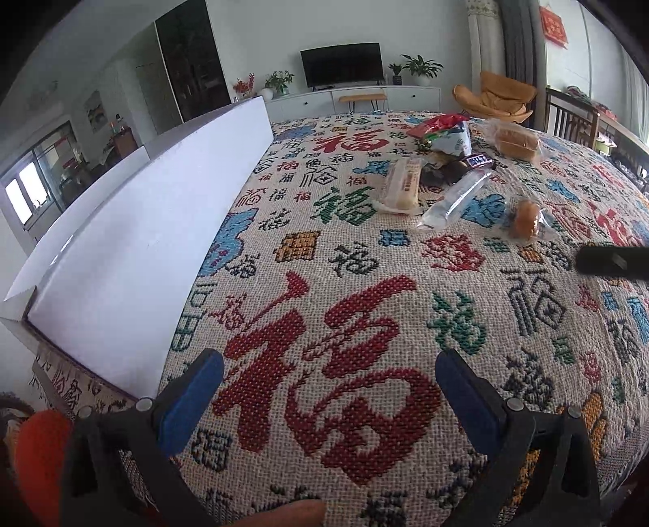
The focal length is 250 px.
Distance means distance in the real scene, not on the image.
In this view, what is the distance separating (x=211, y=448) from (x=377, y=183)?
0.882 ft

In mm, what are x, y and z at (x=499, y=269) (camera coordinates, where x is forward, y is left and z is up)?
(150, -124, 7)

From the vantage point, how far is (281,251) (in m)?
0.20

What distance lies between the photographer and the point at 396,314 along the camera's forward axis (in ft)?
0.47

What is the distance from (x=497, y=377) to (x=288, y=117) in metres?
3.03

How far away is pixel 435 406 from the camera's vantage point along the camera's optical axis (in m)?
0.10

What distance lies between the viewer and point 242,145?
292 millimetres

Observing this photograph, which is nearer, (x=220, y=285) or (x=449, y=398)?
(x=449, y=398)

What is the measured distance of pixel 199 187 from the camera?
0.650 ft

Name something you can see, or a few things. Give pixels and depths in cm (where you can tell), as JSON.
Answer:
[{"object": "red packet", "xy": [438, 121], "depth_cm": 33.6}, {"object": "long clear sleeve", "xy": [454, 194]}, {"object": "patterned tablecloth", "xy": [324, 283], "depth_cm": 16.5}, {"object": "white box", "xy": [134, 243], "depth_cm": 12.0}, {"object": "blue-and-white pouch", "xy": [450, 140], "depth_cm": 23.5}, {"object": "pale wrapped cake", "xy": [401, 182], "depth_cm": 21.0}]

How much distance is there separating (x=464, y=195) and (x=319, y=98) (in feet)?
9.00

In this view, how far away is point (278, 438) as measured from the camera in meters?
0.10

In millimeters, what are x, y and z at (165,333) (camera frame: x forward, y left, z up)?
(145, 114, -38)

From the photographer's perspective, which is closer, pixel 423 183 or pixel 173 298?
pixel 173 298

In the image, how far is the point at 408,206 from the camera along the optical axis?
194mm

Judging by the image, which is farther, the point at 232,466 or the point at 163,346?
the point at 163,346

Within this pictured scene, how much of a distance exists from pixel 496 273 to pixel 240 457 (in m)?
0.19

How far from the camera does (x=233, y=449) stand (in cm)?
10.0
